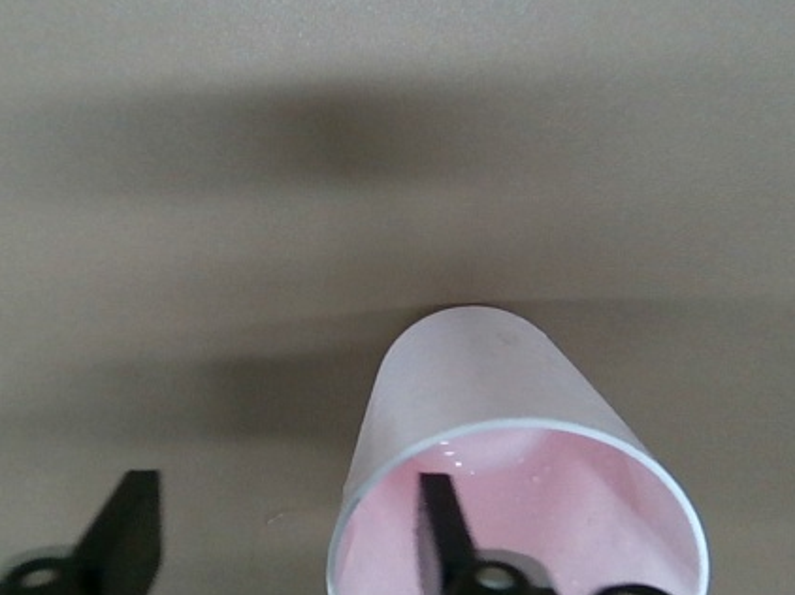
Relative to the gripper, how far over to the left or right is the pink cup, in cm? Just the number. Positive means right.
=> +4.0
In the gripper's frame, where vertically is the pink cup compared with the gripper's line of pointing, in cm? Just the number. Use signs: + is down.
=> -2.9
